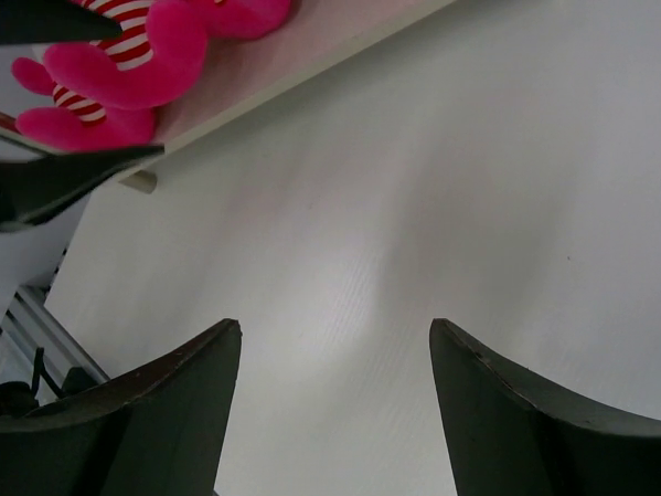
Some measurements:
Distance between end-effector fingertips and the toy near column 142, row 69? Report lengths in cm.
28.1 centimeters
